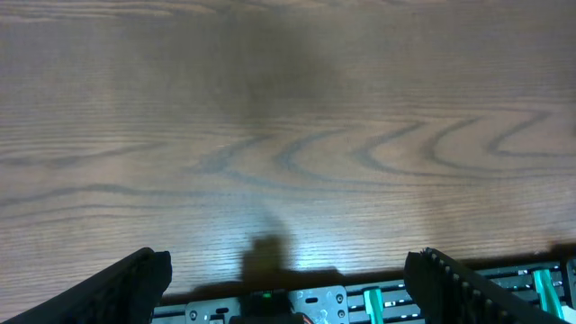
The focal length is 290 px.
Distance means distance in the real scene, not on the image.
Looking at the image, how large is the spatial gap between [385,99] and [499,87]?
174 mm

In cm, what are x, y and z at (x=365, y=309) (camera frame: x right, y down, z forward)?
(9.6, 18.7, 37.0)

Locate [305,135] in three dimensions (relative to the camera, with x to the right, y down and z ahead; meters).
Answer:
(0.021, -0.037, 0.405)

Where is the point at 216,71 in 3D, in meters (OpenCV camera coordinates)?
(-0.102, -0.125, 0.404)

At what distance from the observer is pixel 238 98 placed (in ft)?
1.321

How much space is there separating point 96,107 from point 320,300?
0.387 meters

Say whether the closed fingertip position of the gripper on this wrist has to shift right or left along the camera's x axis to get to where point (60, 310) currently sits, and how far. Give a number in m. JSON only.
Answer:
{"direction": "left", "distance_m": 0.044}

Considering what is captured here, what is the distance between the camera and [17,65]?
1.276ft

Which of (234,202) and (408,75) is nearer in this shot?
(234,202)

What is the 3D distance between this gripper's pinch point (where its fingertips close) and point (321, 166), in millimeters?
312

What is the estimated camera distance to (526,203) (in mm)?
416

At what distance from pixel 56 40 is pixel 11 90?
3.50 inches

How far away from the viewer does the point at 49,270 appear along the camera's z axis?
37.3 cm

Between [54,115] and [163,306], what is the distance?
0.952 feet

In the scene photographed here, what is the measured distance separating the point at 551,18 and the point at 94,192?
705 millimetres

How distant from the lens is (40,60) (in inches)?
15.39

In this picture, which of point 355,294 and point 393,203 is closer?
point 355,294

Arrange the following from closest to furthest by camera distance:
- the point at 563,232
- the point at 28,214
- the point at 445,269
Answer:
1. the point at 445,269
2. the point at 28,214
3. the point at 563,232

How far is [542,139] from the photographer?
0.425 metres

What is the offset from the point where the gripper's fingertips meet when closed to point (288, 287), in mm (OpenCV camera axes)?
(-2, 134, 294)

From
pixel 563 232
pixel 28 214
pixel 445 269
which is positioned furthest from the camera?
pixel 563 232

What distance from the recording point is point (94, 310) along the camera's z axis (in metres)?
0.064

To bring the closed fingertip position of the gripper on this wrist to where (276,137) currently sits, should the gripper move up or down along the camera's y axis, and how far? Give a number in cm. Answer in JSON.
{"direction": "up", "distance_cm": 6.8}

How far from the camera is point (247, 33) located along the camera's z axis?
41.0 cm

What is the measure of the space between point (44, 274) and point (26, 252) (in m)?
0.036

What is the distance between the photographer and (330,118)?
409 mm

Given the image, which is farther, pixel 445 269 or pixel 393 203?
pixel 393 203
